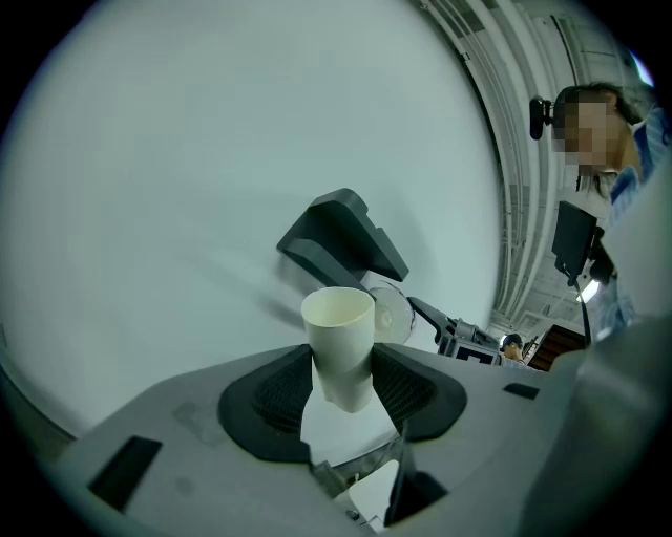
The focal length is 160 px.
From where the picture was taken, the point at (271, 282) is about 9 in away.
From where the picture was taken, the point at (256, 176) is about 7 in away.
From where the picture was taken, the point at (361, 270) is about 12 in away.
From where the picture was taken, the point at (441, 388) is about 2 in away.
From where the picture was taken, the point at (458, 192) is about 19 in away.
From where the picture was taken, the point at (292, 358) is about 3 in away.
